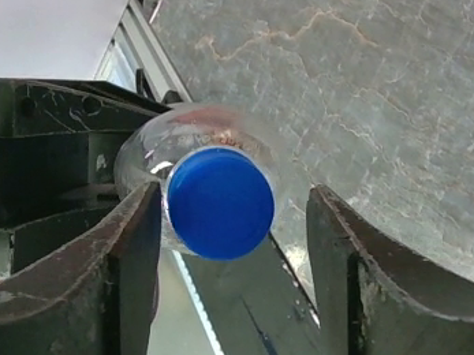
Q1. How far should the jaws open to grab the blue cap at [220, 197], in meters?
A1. 0.029 meters

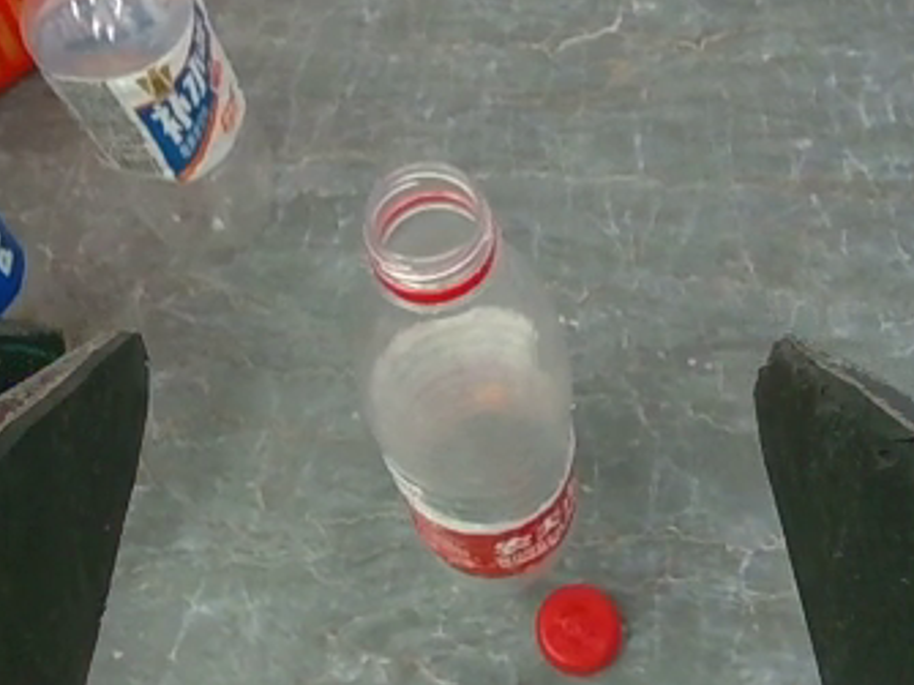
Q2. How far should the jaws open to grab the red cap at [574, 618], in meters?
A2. 0.030 meters

